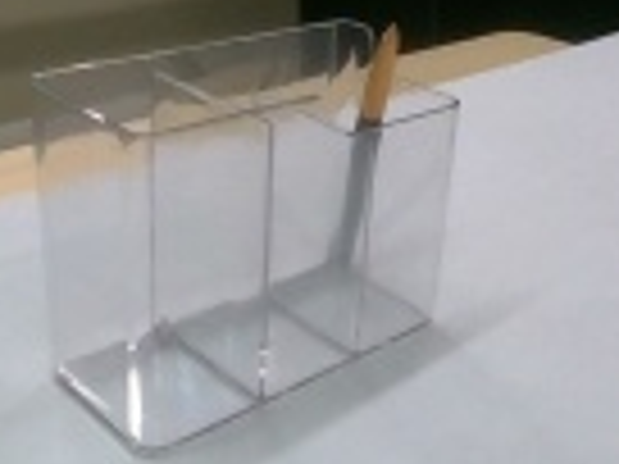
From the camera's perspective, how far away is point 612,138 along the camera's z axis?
542 mm

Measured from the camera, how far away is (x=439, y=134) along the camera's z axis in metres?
0.32

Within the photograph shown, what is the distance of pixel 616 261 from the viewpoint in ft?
1.36

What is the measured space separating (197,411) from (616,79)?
1.442 feet

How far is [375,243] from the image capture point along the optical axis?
1.062 feet

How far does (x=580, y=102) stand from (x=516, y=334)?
0.914 ft

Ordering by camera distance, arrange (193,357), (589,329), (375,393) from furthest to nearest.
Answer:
(589,329), (375,393), (193,357)

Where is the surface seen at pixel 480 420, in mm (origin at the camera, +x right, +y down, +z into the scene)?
(55, 60, 315)

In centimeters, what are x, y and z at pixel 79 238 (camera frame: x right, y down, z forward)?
(-6.5, 0.2, 28.4)

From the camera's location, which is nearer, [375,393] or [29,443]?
[29,443]

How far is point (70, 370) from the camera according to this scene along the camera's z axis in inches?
12.31

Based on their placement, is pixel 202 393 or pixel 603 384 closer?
pixel 202 393

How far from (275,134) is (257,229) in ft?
0.09

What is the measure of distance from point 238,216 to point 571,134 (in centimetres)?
32.3

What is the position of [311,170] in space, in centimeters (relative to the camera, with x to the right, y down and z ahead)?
(0.1, -1.8, 29.0)

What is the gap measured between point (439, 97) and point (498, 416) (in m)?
0.11

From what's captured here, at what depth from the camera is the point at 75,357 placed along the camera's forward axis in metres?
0.31

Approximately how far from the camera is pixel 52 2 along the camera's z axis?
168.3cm

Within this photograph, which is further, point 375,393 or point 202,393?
point 375,393

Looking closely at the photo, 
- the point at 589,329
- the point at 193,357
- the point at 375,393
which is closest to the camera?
the point at 193,357

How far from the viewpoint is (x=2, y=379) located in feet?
1.06

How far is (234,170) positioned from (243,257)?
0.03 metres

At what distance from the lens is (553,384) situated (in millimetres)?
333
